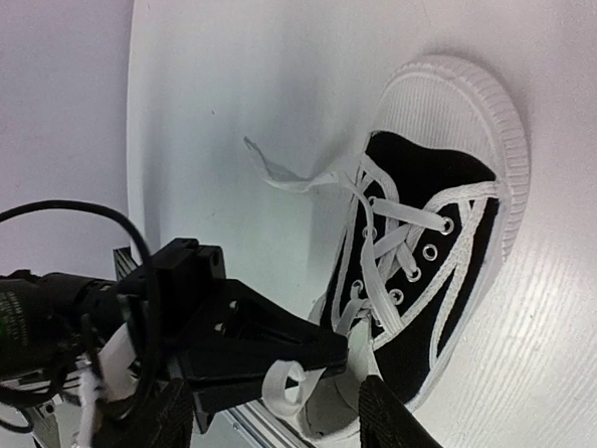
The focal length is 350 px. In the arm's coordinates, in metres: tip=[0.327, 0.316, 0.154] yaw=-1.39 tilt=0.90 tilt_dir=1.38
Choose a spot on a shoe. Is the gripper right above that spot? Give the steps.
Shoe: pixel (434, 267)
Spot straight below the gripper: (434, 297)
Error right in the picture: about -0.003 m
Error up in the picture: about 0.015 m
Picture right, in the arm's axes = (cos(yaw), sin(yaw)) = (cos(-1.39), sin(-1.39)) = (0.180, -0.984)
Picture up, in the arm's axes = (-sin(yaw), cos(yaw)) = (0.984, 0.180)
Move = error right * picture right + error up * picture up = -0.003 * (0.180, -0.984) + 0.015 * (0.984, 0.180) = (0.014, 0.006) m
New position = tip + move = (0.327, 0.316) + (0.014, 0.006) = (0.341, 0.322) m
Length of the move = sqrt(0.014^2 + 0.006^2) = 0.015 m
Lined up (within 0.02 m)? 0.015 < 0.02, so yes
